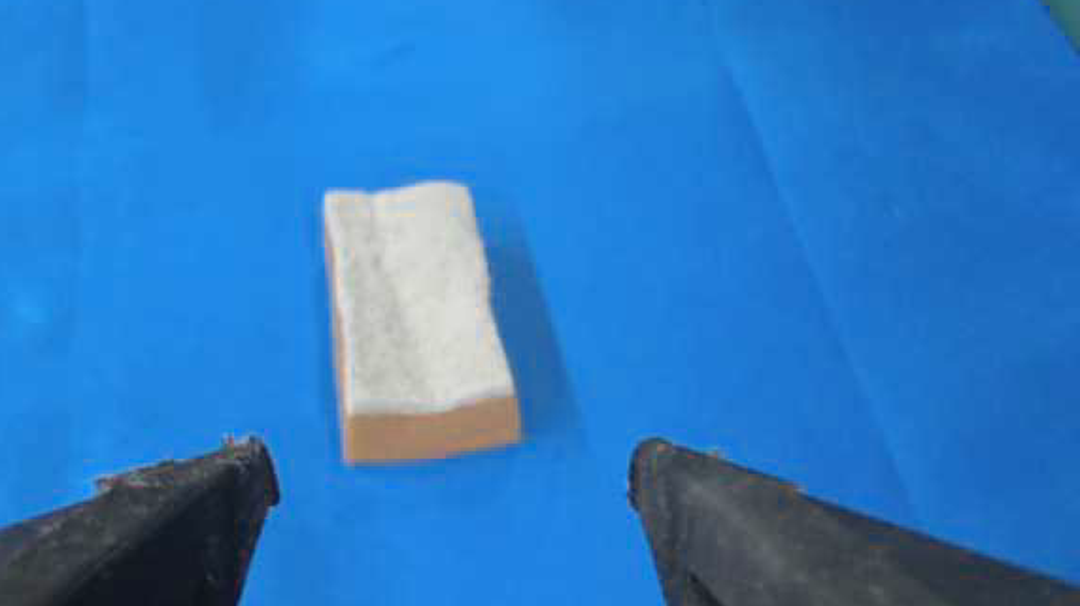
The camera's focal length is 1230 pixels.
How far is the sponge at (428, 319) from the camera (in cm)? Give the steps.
Actual size ≈ 5.4 cm
Edge pixels: (333, 329), (491, 314)
Apparent size = √((491 − 333)² + (329 − 314)²) = 159 px
Distance = focal length × actual size ÷ apparent size = 1230 × 5.4 ÷ 159 = 41.8 cm
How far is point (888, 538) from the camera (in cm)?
10.2
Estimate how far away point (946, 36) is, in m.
0.57
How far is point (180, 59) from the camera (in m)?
0.56
